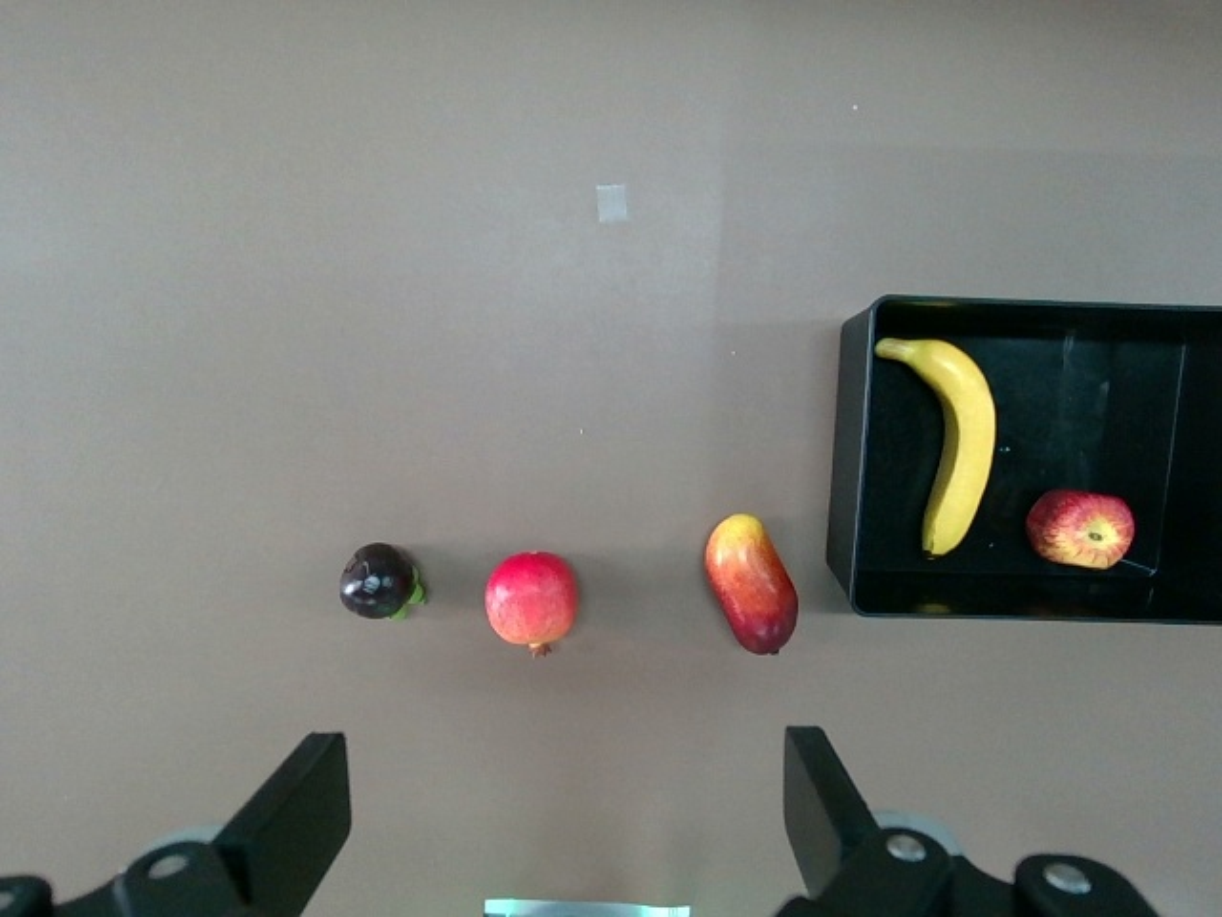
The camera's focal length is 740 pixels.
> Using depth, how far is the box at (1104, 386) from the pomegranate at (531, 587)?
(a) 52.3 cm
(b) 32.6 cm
a
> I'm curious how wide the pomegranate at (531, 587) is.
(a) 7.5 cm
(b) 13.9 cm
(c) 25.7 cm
a
